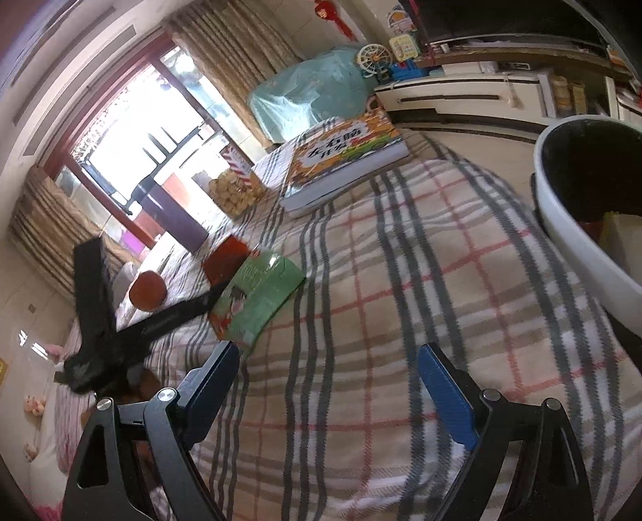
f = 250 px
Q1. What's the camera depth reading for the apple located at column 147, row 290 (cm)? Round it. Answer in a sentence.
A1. The range from the camera to the apple located at column 147, row 290 is 42 cm.

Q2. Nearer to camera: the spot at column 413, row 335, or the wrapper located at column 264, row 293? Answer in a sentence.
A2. The nearer to the camera, of the spot at column 413, row 335 and the wrapper located at column 264, row 293, is the spot at column 413, row 335.

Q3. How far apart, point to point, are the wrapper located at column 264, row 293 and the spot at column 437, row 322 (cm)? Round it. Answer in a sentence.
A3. The direct distance between the wrapper located at column 264, row 293 and the spot at column 437, row 322 works out to 13 cm.

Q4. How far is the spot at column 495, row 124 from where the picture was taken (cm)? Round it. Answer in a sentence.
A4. From the viewpoint of this photo, the spot at column 495, row 124 is 92 cm away.

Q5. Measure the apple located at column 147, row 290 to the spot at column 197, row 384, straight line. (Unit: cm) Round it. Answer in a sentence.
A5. The estimated distance from the spot at column 197, row 384 to the apple located at column 147, row 290 is 47 cm.

